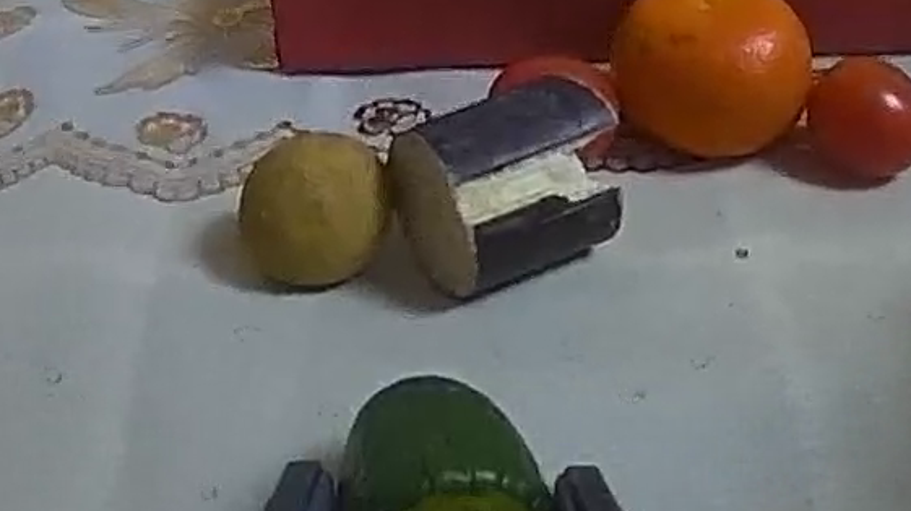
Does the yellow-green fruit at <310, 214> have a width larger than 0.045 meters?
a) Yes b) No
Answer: b
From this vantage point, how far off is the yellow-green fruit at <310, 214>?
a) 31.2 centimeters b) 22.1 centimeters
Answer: b
